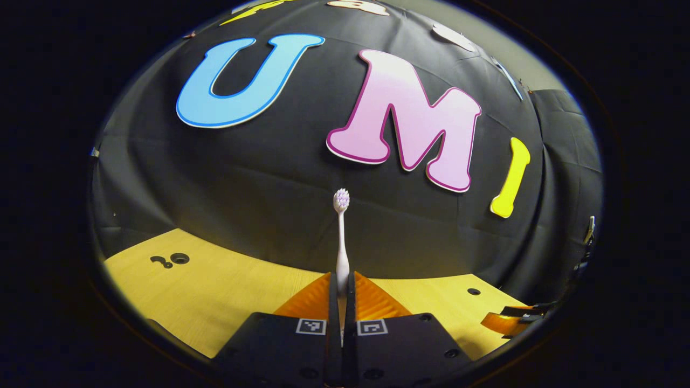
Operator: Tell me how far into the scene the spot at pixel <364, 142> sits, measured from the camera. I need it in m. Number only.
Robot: 0.294
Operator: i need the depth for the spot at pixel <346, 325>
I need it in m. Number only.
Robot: 0.061
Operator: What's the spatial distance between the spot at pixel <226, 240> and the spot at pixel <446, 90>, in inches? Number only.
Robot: 26.8
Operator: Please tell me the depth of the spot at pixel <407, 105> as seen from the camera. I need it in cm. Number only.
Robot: 28.0
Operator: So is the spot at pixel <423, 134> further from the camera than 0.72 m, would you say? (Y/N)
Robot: N
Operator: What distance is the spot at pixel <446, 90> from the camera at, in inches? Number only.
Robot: 11.0
